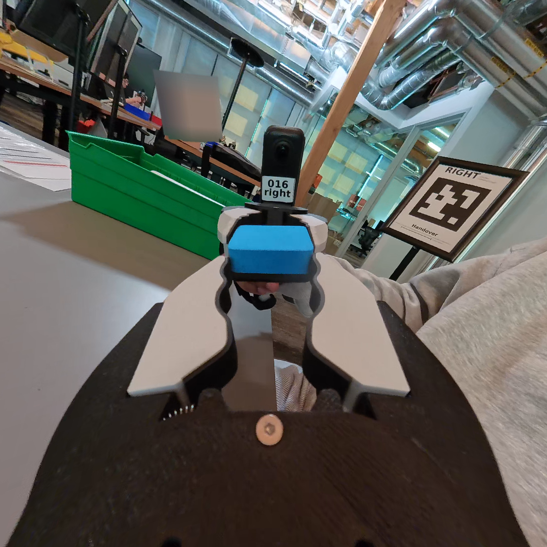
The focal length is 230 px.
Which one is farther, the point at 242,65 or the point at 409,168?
the point at 409,168

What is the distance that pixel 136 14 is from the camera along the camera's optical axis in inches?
191.41

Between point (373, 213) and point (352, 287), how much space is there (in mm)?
4676

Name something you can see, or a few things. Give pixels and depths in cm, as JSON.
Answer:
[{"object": "green bin", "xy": [133, 189], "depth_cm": 36.1}, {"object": "blue foam block", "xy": [269, 251], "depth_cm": 12.6}, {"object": "framed marker sign", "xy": [453, 207], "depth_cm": 70.8}, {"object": "grey table", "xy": [74, 296], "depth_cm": 22.0}]

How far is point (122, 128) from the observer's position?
10.930ft

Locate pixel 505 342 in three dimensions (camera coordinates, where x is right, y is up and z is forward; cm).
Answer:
(22.5, -6.7, 22.3)

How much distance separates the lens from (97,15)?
81.3 centimetres

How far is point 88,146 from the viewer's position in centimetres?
33.2

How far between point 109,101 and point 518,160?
4771 millimetres

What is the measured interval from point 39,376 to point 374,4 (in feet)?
14.361

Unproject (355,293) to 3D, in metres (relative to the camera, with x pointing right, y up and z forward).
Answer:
(0.034, -0.008, 0.096)

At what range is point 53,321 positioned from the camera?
190mm

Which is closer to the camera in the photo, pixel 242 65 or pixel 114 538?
pixel 114 538

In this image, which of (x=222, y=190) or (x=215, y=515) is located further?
(x=222, y=190)

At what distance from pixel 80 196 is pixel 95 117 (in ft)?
11.213

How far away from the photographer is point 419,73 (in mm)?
2744

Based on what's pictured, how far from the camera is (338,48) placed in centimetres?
314.5

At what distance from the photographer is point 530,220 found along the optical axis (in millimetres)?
2095
